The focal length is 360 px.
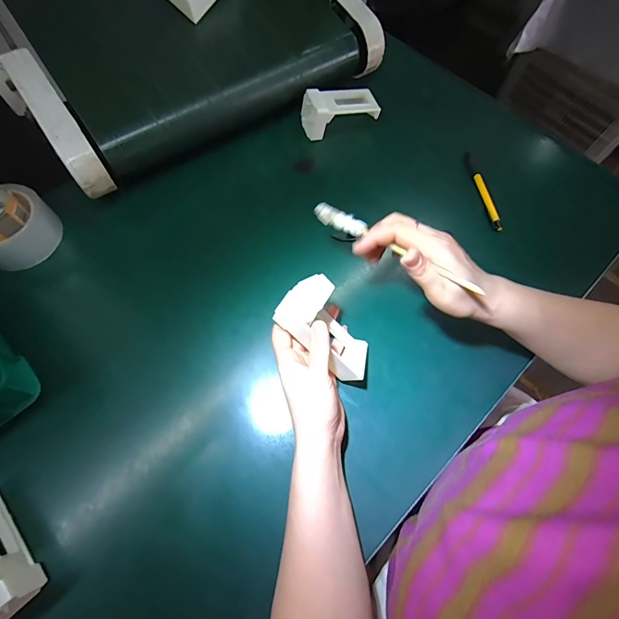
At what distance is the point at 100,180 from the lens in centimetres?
43.5

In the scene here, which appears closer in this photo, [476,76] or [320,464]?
[320,464]

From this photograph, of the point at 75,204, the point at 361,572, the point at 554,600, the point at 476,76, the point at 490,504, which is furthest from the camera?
the point at 476,76

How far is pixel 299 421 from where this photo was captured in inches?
13.45

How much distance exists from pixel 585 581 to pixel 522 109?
1.939m

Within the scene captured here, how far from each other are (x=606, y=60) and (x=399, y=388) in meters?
1.627

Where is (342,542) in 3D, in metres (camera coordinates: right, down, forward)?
(0.029, 0.197, 0.314)

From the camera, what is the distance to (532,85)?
150.1cm

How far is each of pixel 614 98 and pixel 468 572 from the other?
69.70 inches

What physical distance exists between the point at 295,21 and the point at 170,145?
0.884ft

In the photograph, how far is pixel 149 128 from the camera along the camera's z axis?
1.457 ft

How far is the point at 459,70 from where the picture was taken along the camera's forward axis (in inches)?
66.63

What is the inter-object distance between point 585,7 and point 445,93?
116.4 cm

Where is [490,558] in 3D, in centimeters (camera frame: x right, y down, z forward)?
(11.1, 15.3, 22.8)

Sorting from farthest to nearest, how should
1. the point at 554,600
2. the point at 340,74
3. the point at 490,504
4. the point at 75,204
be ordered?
1. the point at 340,74
2. the point at 75,204
3. the point at 490,504
4. the point at 554,600

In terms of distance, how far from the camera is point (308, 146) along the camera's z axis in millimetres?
553

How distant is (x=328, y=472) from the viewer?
327mm

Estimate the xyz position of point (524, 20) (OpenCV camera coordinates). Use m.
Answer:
(0.803, -1.078, 1.313)

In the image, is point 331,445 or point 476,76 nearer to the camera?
point 331,445

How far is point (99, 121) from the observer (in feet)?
1.421

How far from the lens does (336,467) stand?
335 millimetres

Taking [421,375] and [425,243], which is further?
[421,375]

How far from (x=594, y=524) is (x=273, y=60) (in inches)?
23.24
